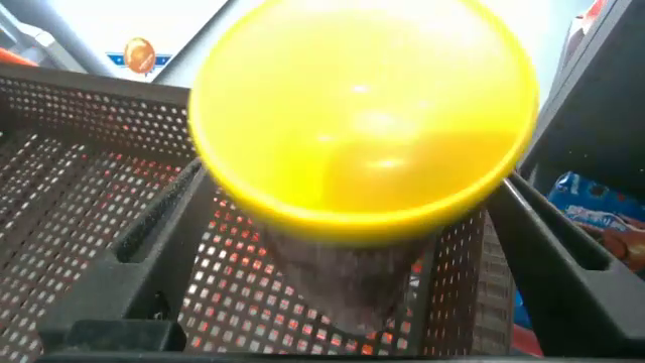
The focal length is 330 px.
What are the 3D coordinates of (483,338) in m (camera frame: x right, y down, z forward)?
(0.079, 0.075, 0.166)

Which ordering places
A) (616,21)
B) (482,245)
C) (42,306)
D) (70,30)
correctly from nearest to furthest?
(482,245) → (42,306) → (616,21) → (70,30)

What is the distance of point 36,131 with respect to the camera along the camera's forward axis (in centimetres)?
37.9

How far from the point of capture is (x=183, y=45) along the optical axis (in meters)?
1.35

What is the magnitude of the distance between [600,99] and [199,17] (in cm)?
141.6

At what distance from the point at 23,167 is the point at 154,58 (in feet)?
3.55

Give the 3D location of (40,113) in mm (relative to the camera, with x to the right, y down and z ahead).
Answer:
(-310, -80, 356)

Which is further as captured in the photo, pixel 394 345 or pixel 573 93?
pixel 573 93

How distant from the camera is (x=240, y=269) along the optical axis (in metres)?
0.28

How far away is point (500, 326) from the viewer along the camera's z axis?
0.550ft

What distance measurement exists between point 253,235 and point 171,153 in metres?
0.12

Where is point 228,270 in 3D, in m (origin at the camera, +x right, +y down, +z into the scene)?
(-0.081, 0.070, 0.279)

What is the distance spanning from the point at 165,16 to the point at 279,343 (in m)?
1.39

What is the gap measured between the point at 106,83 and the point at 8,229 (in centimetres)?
17.9

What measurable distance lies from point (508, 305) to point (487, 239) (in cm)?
3.6

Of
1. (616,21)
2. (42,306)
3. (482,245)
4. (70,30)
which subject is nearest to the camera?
(482,245)

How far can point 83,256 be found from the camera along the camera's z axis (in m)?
0.30

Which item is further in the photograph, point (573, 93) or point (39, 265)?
point (573, 93)

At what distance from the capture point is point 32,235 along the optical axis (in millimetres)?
320

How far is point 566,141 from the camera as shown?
0.54m

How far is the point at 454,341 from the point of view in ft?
0.61

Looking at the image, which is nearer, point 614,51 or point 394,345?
point 394,345

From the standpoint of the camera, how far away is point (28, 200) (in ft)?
1.12
